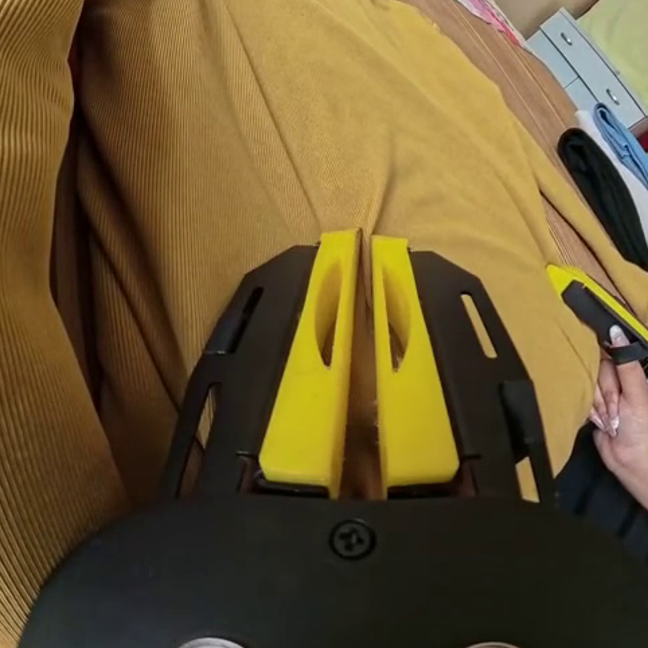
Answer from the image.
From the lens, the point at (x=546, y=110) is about 26.0 in away.
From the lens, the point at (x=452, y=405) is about 3.0 in away.
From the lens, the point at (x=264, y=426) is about 3.0 in away.
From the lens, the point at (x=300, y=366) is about 3.4 in away.
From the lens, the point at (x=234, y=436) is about 2.9 in away.
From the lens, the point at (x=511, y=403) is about 2.9 in away.
